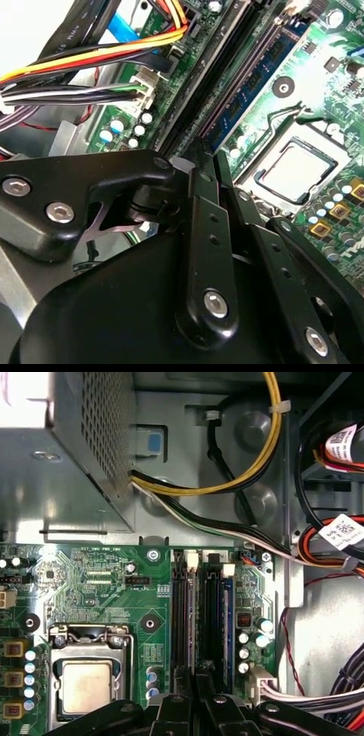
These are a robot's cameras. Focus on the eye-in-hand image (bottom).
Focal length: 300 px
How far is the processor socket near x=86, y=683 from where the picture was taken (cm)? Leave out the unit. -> 17.9
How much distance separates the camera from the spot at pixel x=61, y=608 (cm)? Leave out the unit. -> 18.6
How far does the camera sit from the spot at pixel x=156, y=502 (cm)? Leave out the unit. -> 20.3
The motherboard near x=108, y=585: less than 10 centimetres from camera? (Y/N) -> N
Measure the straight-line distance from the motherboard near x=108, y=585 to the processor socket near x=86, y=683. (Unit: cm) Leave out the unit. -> 6.1
